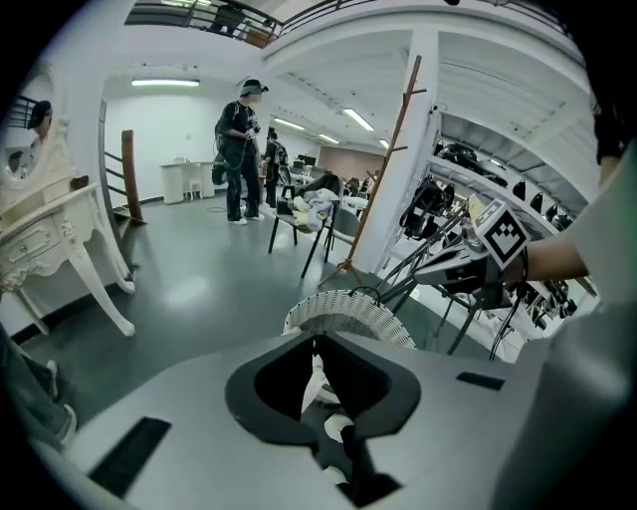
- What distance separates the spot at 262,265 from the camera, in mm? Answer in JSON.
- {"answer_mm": 1270}
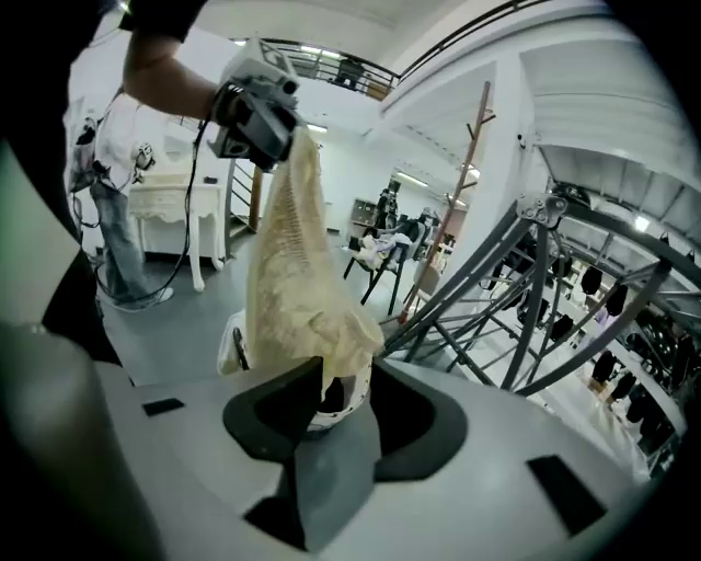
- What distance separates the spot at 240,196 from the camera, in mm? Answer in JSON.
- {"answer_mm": 2583}
